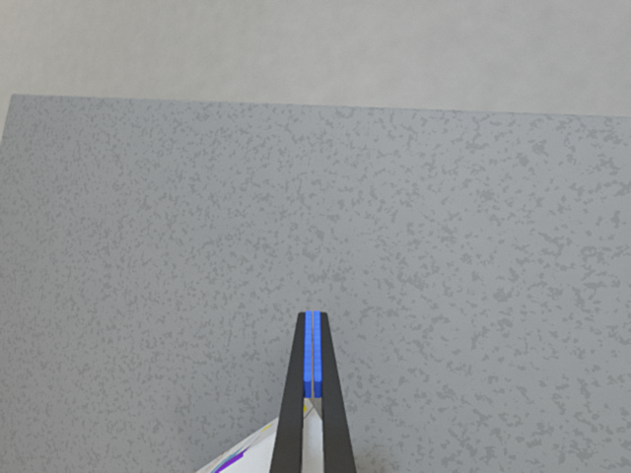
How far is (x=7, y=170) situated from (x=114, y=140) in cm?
11.2

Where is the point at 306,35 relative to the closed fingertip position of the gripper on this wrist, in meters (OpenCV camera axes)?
(-0.033, -0.762, 0.982)

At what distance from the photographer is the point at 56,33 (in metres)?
1.626

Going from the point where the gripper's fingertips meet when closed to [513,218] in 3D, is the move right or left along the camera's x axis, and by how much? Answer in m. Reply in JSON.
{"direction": "right", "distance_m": 0.075}

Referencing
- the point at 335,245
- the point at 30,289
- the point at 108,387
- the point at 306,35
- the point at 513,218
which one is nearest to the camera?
the point at 513,218

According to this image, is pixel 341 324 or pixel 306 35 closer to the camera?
pixel 341 324

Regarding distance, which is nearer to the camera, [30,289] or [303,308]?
[303,308]

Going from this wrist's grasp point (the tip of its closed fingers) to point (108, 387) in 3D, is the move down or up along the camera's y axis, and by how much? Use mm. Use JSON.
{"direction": "down", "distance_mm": 54}

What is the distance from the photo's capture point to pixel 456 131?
0.403ft

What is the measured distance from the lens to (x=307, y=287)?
5.49 inches

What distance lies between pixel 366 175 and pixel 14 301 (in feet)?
0.837

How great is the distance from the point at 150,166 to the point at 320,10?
1.202 metres

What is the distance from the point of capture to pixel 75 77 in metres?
1.541

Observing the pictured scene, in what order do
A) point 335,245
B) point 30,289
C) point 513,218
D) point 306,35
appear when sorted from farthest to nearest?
point 306,35 → point 30,289 → point 335,245 → point 513,218

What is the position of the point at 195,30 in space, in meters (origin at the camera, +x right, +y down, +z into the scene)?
(-0.507, -0.875, 1.291)

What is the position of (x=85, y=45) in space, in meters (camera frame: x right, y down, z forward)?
(-1.160, -0.961, 1.535)

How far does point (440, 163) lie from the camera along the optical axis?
124 millimetres

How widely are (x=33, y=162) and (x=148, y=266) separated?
13.6 cm

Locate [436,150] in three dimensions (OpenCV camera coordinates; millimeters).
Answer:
(50, -35, 125)

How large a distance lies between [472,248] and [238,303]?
10.8 cm

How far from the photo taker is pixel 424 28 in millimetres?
962

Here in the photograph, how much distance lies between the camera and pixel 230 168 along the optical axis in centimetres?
15.9

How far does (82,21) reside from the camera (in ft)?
5.118

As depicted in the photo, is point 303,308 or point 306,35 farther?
point 306,35

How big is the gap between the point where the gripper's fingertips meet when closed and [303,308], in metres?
0.016

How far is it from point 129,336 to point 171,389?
0.040 m

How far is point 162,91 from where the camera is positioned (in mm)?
1328
